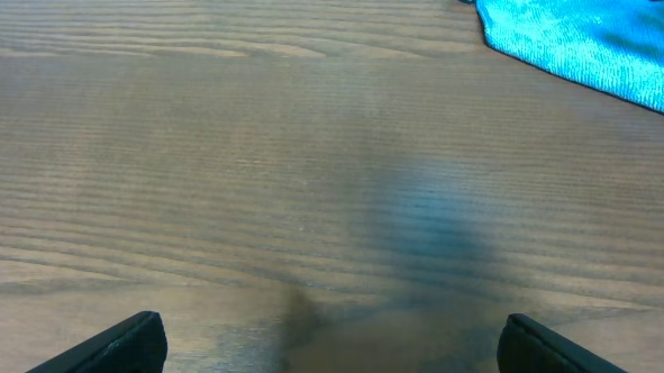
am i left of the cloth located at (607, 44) yes
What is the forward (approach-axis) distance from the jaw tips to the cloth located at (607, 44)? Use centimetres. It's 21.4 centimetres.
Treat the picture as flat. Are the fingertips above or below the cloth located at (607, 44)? The fingertips appear below the cloth located at (607, 44) in the picture.
